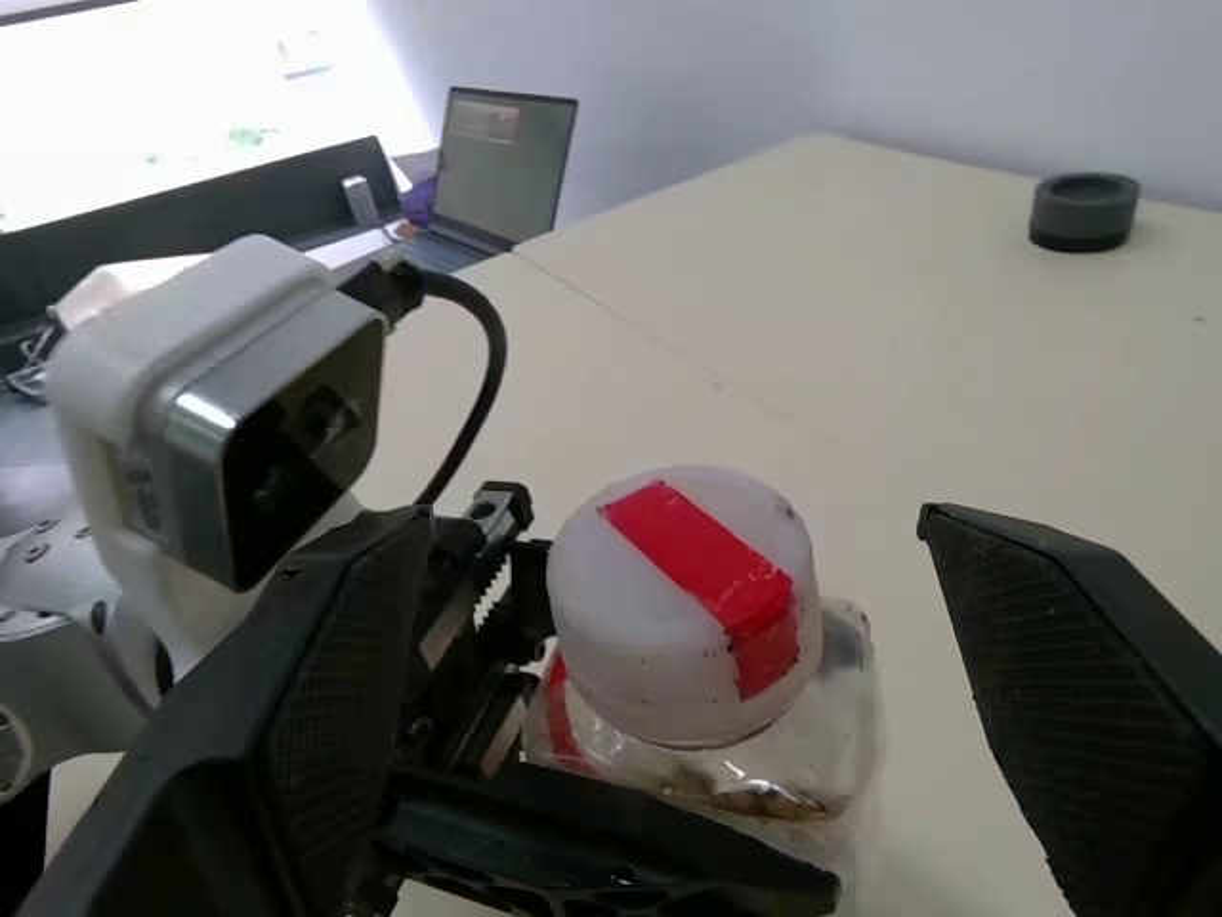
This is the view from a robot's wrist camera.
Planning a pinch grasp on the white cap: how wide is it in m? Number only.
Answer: 0.034
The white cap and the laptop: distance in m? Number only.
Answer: 0.954
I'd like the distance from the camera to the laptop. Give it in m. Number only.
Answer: 0.949
